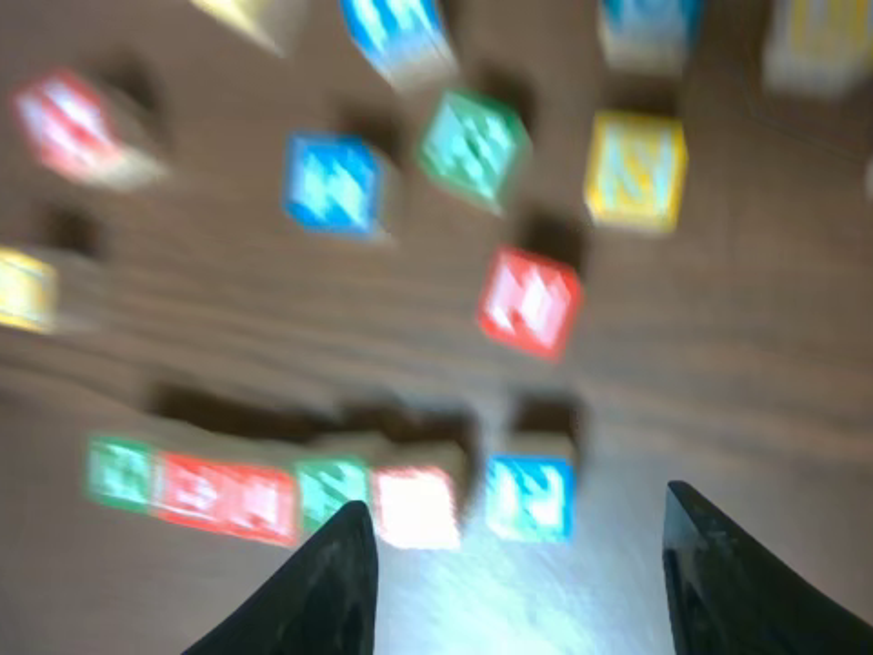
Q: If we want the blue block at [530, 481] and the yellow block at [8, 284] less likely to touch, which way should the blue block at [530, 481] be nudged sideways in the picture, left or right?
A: right
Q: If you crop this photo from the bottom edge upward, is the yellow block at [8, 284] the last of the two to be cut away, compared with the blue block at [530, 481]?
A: yes
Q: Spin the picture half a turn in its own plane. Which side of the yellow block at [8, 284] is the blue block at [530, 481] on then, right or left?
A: left
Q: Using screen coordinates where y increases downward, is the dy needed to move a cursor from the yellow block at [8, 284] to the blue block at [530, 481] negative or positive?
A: positive
